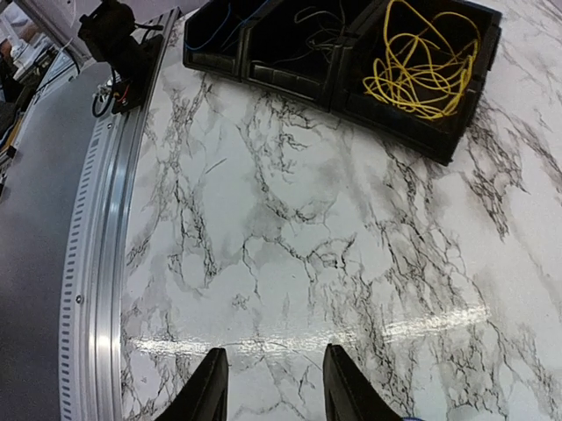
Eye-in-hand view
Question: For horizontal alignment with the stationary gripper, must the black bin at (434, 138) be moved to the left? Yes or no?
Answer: Yes.

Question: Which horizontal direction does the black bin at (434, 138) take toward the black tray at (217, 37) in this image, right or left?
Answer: Left.

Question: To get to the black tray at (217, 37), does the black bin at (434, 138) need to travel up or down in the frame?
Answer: Up.

